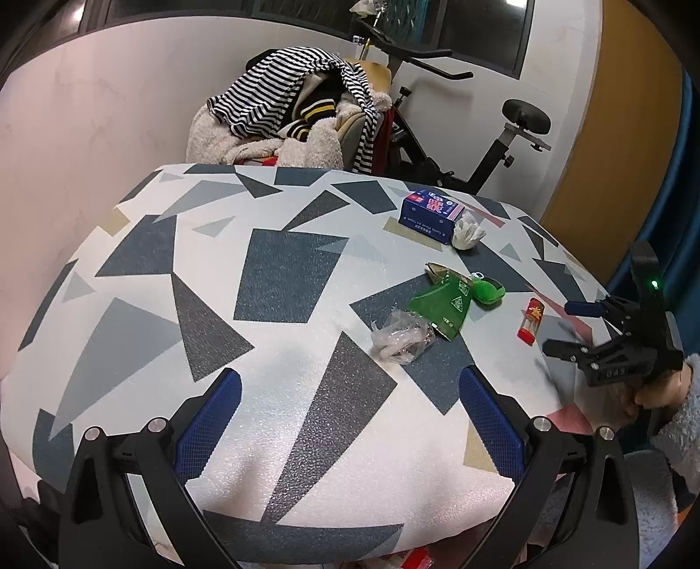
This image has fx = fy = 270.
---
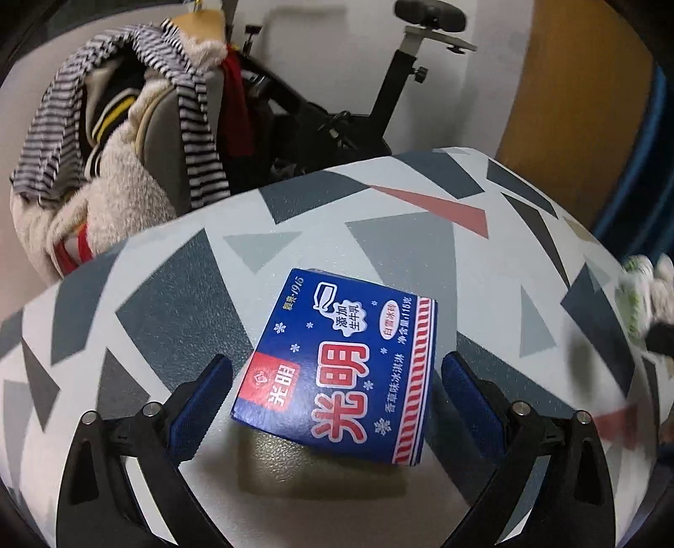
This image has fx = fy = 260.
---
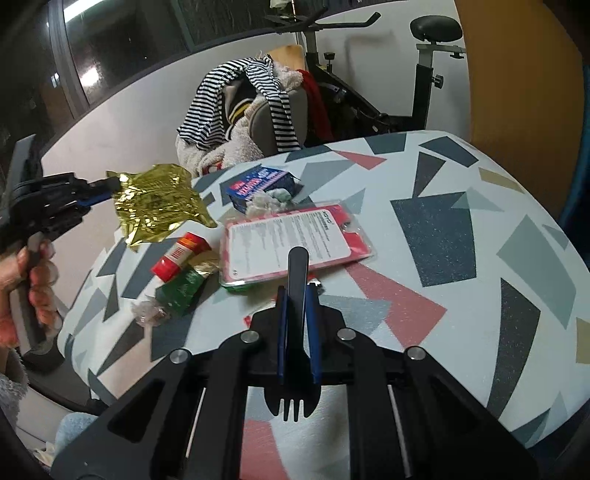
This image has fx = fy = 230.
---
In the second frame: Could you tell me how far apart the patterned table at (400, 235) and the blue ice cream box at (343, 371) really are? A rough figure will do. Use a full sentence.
The distance from the patterned table at (400, 235) to the blue ice cream box at (343, 371) is 144 millimetres.
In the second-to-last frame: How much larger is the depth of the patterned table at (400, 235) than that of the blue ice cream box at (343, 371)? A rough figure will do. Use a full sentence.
The distance from the camera to the patterned table at (400, 235) exceeds that to the blue ice cream box at (343, 371) by 110 millimetres.
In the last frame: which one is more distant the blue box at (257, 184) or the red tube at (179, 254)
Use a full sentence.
Of the two, the blue box at (257, 184) and the red tube at (179, 254), the farther is the blue box.
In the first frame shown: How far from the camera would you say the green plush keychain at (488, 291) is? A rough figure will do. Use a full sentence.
The distance from the camera to the green plush keychain at (488, 291) comes out to 266 millimetres.
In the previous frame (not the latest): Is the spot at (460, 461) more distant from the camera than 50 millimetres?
Yes.
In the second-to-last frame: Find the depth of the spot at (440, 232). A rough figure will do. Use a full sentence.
The camera is separated from the spot at (440, 232) by 219 millimetres.
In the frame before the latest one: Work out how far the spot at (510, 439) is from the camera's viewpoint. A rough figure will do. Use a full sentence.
From the lens, the spot at (510, 439) is about 56 millimetres away.
